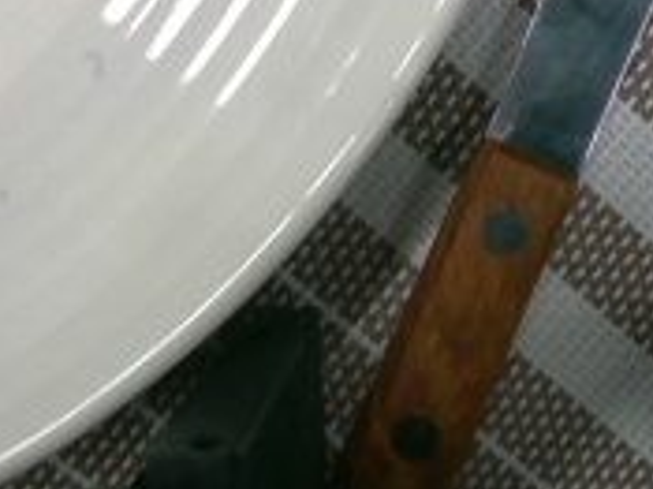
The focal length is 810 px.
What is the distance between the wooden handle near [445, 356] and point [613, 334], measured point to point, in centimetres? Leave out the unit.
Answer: 3.4
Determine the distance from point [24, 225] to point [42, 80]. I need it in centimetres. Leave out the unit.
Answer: 1.7
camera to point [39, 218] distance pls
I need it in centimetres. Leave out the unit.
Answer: 9.1
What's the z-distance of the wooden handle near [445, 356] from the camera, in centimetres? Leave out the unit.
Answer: 8.9
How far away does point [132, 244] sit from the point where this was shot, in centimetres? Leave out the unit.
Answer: 8.6
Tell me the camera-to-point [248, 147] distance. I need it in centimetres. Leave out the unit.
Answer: 8.3
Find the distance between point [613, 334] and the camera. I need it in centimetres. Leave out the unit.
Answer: 10.9
